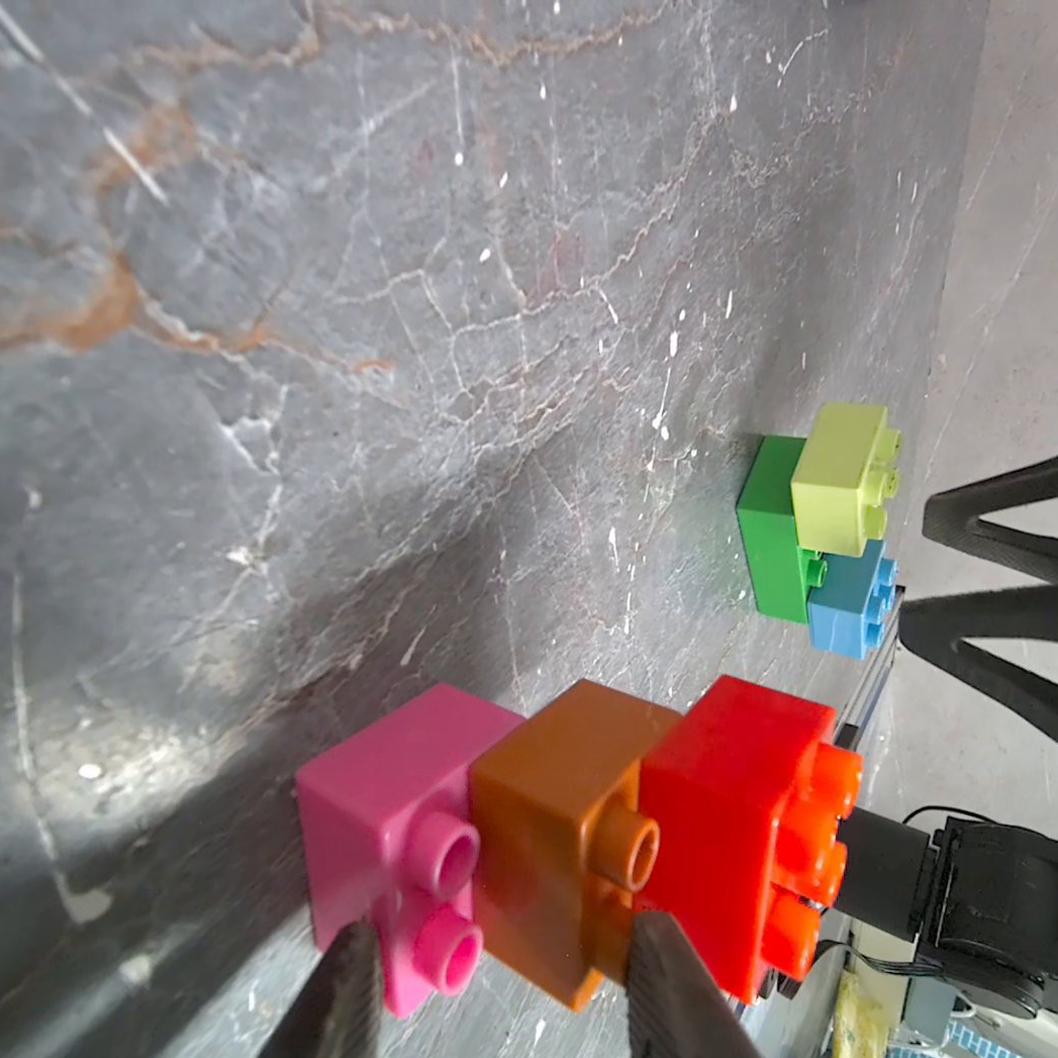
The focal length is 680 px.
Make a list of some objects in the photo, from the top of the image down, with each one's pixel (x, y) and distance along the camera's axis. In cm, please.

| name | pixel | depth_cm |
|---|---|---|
| green toy block | [844, 471] | 20.3 |
| green toy block | [782, 573] | 24.3 |
| blue toy block | [848, 613] | 24.5 |
| red toy block | [749, 794] | 9.1 |
| pink toy block | [389, 837] | 8.7 |
| orange toy block | [567, 846] | 8.8 |

